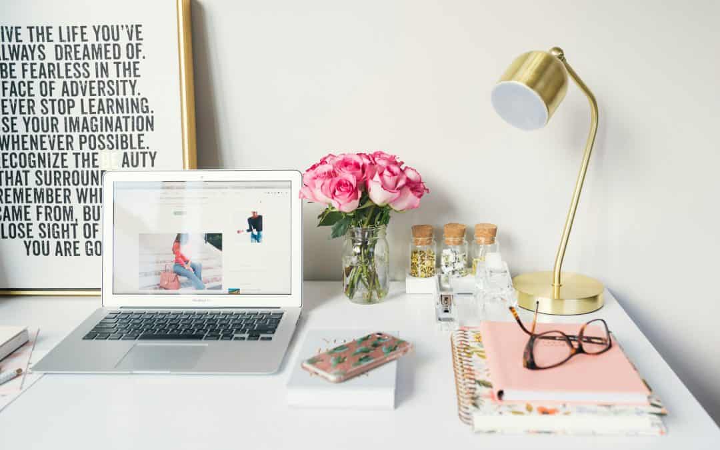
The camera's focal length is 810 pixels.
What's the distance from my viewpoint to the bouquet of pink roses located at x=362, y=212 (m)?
1.27
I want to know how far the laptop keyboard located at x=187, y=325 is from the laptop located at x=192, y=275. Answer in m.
0.11
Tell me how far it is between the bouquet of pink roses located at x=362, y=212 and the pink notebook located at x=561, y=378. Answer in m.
0.44
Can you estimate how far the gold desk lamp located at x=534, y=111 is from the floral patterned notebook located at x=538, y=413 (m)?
0.44
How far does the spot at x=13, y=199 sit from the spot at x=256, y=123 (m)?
0.43
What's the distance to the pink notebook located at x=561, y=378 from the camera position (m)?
0.96
